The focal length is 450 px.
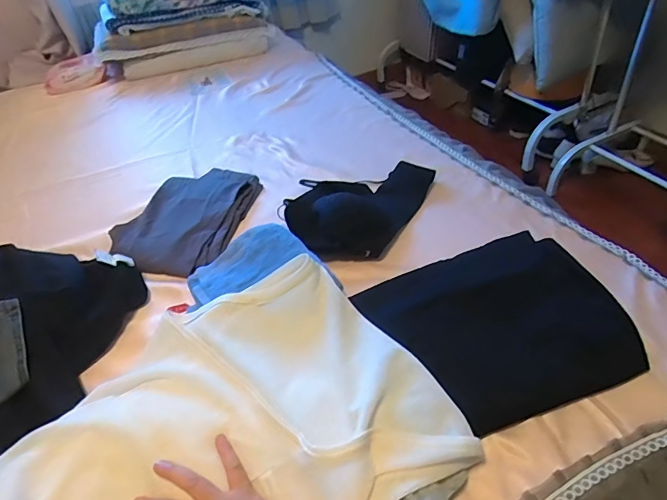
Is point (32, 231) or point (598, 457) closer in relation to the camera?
point (598, 457)

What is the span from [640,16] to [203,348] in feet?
5.172

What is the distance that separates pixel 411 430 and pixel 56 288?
0.540 meters

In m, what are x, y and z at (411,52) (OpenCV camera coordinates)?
(0.377, -0.957, 2.164)

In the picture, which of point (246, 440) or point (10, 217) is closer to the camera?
point (246, 440)

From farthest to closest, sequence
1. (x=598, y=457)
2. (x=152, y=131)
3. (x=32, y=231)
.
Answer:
1. (x=152, y=131)
2. (x=32, y=231)
3. (x=598, y=457)

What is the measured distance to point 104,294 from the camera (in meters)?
0.664

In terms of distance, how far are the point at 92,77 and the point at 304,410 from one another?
139.3cm

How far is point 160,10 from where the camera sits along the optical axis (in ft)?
4.437

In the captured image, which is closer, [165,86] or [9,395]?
[9,395]

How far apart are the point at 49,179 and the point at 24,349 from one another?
0.592m

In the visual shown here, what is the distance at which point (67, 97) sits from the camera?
140.3 centimetres

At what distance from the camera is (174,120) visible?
3.833ft

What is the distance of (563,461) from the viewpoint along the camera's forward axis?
0.472m

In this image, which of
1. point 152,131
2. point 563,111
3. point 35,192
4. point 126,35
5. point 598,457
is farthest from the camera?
point 563,111

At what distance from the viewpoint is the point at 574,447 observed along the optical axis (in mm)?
481

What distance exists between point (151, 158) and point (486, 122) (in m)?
1.407

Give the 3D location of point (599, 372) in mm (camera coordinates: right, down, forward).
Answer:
(326, 150, 548)

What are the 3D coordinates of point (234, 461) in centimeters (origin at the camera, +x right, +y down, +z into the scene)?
(-10.4, 22.1, 46.6)

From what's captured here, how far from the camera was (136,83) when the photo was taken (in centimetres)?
140.1

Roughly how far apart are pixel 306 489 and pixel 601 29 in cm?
156.5

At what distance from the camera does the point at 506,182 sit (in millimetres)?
842

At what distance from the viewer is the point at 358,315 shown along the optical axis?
0.582 metres
